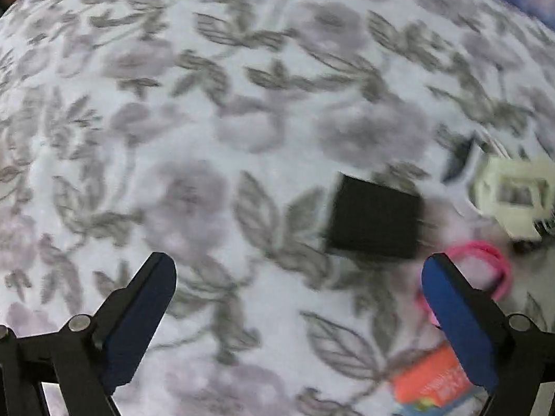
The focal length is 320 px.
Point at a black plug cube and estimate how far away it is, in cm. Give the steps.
Location: (374, 224)
Edge pixels: (368, 257), (384, 185)
Apparent size = √((384 - 368)² + (257 - 185)²) = 74 px
True size ≈ 4.0 cm
Depth = focal length × true size / apparent size = 320 × 4.0 / 74 = 17.3 cm
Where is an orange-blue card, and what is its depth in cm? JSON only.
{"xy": [434, 383], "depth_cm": 12.8}
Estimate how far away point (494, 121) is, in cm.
21.3
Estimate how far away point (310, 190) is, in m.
0.201
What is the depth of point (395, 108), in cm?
20.9
